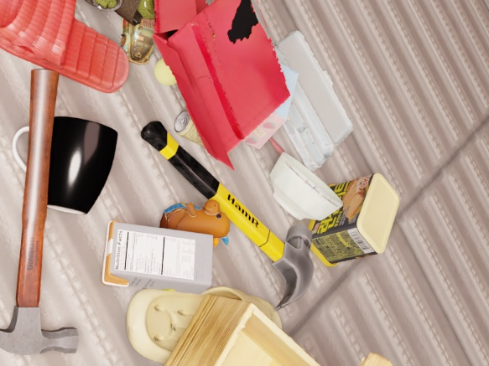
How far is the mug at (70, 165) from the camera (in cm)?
89.1
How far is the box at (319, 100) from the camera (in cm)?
127.8
